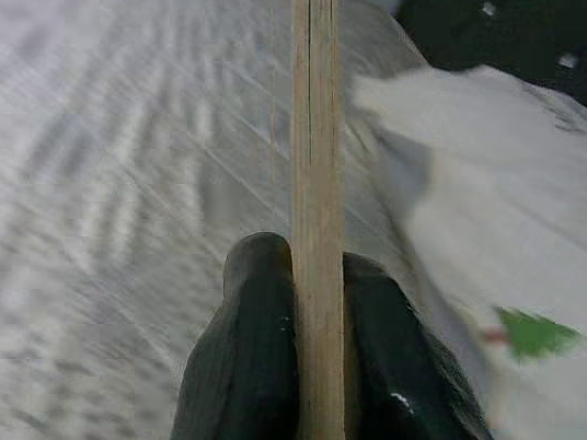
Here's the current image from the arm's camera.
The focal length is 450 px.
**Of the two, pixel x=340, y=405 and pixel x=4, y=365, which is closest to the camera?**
pixel x=340, y=405

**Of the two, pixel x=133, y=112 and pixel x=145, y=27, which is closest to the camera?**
pixel x=133, y=112

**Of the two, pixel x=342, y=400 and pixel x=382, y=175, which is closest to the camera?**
pixel x=342, y=400

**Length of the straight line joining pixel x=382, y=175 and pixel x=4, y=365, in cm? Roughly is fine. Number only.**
42

